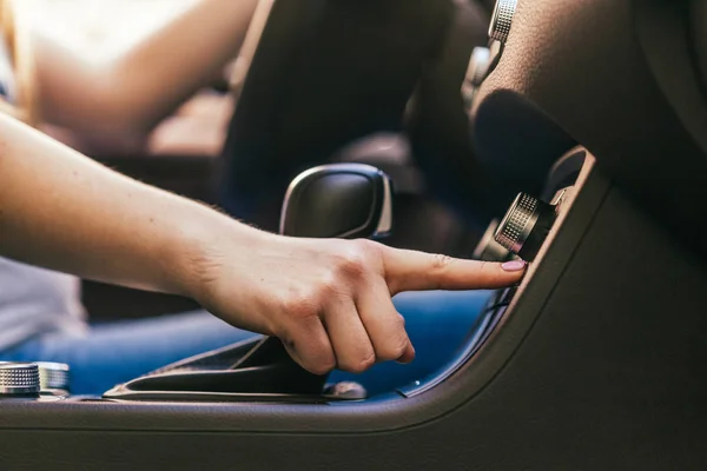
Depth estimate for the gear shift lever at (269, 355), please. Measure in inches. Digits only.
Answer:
31.2
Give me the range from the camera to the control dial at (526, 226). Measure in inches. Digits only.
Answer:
30.1
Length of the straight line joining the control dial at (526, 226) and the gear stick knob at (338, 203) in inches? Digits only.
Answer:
4.3
